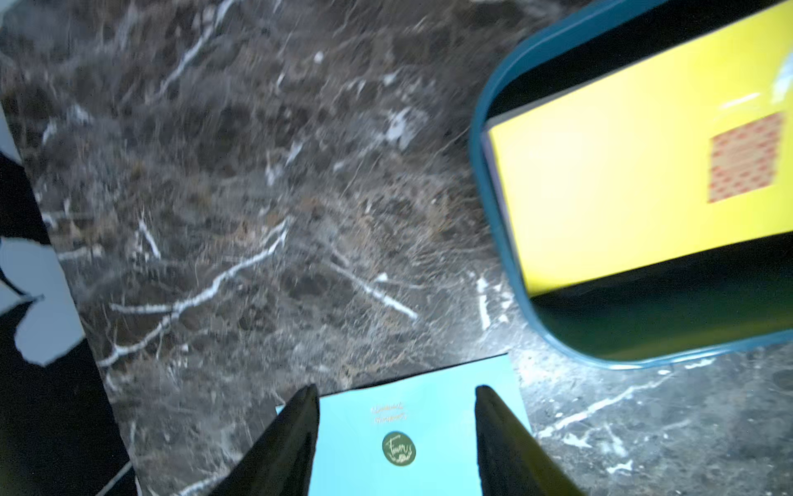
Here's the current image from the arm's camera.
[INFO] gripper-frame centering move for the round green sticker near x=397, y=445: 7 mm right / 174 mm down
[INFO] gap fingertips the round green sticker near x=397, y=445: 192 mm
